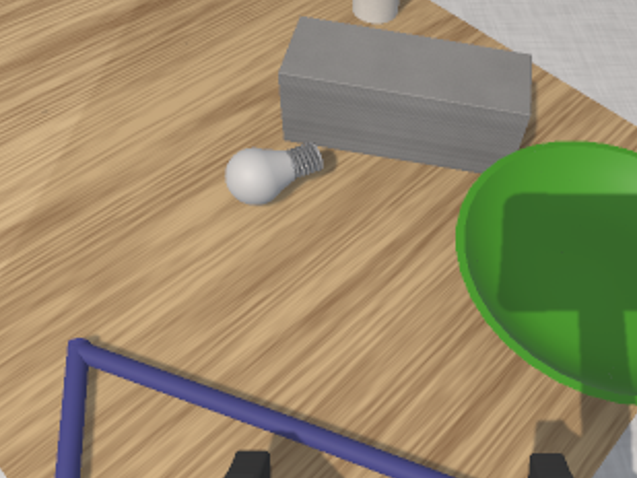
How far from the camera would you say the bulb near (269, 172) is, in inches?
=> About 8.8 in.
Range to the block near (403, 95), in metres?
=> About 0.223 m.
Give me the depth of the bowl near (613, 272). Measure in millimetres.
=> About 212 mm.
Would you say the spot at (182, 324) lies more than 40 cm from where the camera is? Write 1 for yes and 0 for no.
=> 0
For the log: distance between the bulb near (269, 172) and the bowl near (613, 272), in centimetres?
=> About 13.2 cm.
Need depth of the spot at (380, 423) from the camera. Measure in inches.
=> About 7.3 in.
